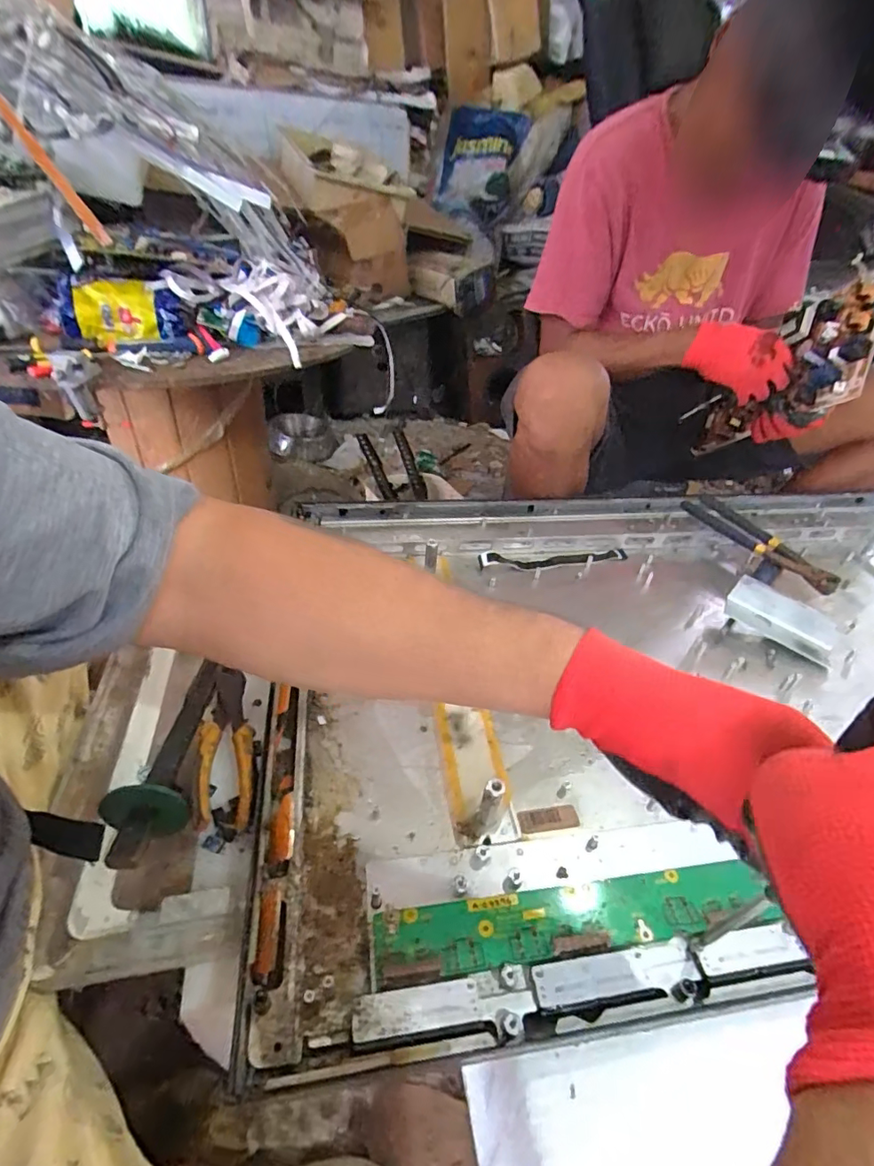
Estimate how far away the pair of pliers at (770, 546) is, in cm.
73.7
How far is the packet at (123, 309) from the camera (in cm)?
73.4
